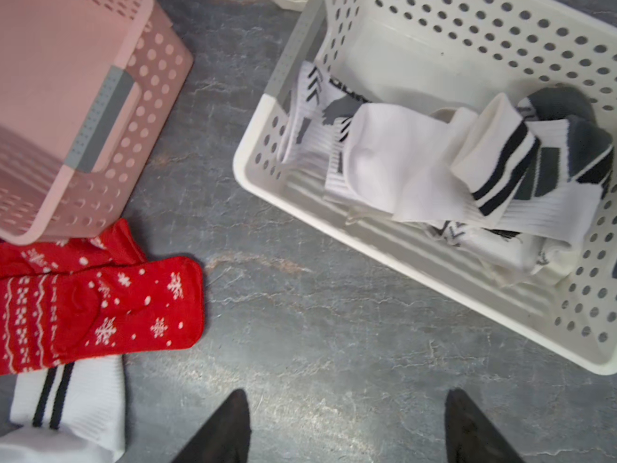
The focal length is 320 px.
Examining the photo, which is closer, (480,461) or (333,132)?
(480,461)

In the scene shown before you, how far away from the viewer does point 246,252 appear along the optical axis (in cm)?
31.4

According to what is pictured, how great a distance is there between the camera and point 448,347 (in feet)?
0.907

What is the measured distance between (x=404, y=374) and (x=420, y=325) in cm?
4.4

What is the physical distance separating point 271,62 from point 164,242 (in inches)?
7.78

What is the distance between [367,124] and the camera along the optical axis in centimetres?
25.1

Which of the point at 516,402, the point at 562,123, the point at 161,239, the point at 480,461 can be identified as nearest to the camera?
the point at 480,461

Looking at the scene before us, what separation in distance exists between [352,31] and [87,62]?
0.273 m

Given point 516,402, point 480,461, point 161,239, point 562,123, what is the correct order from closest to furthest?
point 480,461 → point 562,123 → point 516,402 → point 161,239

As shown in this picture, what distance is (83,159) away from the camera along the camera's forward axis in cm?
25.6

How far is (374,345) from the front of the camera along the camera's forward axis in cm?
28.8

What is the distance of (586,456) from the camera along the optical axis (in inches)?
9.86

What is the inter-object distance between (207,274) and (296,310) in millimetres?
93

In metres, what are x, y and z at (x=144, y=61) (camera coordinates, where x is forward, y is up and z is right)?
(0.274, 0.129, -0.131)

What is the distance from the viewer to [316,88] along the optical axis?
0.256 meters

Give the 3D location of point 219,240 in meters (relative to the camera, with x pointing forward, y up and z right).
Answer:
(0.320, -0.008, -0.084)

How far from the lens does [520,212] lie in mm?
228

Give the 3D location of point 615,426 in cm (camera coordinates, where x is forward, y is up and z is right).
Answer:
(24.8, -15.9, 26.9)

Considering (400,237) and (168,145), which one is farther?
(168,145)

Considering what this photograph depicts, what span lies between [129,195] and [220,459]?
0.311 meters

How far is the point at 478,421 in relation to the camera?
7.7 centimetres

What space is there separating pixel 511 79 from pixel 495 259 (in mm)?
159

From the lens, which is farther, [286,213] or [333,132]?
[286,213]
